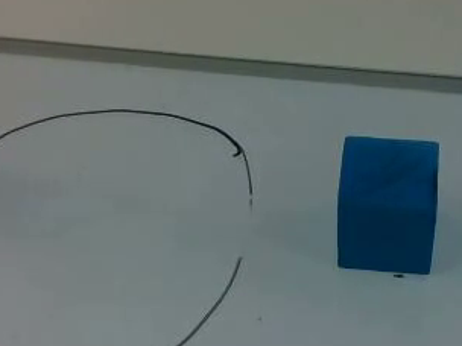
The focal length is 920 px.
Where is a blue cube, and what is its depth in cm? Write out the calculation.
Location: (388, 182)
Opposite edges: (383, 270), (391, 140)
Size in the image = sqrt((391 - 383)^2 + (270 - 140)^2) = 130 px
True size ≈ 6.7 cm
Depth = focal length * true size / size in the image = 920 * 6.7 / 130 = 47.4 cm
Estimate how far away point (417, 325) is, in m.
0.458
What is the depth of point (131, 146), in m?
0.555
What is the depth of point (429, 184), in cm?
45.1
